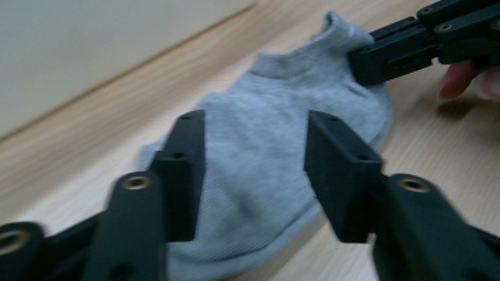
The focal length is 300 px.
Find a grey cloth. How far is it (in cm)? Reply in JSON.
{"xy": [260, 206], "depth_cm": 12.2}
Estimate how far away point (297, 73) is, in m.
0.172
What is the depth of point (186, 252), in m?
0.099
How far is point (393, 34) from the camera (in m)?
0.169
